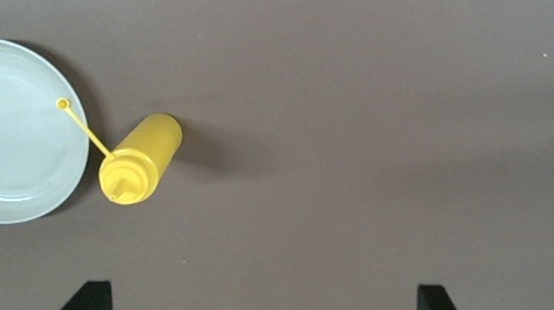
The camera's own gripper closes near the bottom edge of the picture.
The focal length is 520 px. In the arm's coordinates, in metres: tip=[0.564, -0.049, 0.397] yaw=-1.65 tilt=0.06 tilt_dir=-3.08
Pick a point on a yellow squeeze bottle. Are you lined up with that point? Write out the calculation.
Yellow squeeze bottle: pixel (133, 165)
Spot straight below the gripper: (286, 98)
Gap right in the image ≈ -0.120 m
Gap up in the image ≈ -0.029 m
Image right, in the arm's axes = (cos(yaw), sin(yaw)) = (cos(-1.65), sin(-1.65)) = (-0.079, -0.997)
Image up, in the arm's axes = (-sin(yaw), cos(yaw)) = (0.997, -0.079)
Move = gap right × image right + gap up × image up = -0.120 × (-0.079, -0.997) + (-0.029) × (0.997, -0.079) = (-0.019, 0.122) m
New position = tip + move = (0.564, -0.049) + (-0.019, 0.122) = (0.545, 0.073) m
Distance to move = √((-0.019)² + 0.122²) = 0.123 m
Lined up (within 0.02 m)? 0.123 ≥ 0.02, so no
